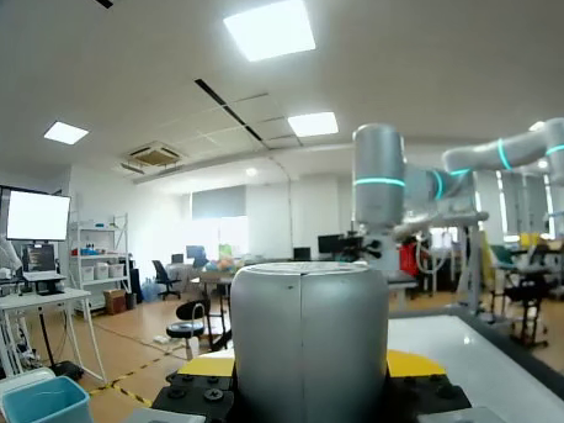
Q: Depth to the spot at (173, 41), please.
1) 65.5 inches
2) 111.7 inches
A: 1
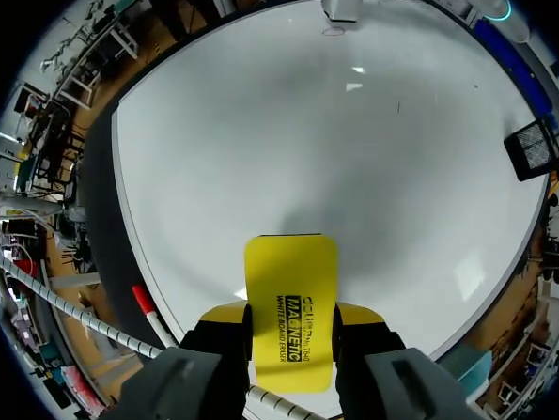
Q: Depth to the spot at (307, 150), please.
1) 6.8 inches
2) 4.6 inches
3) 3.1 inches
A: 1
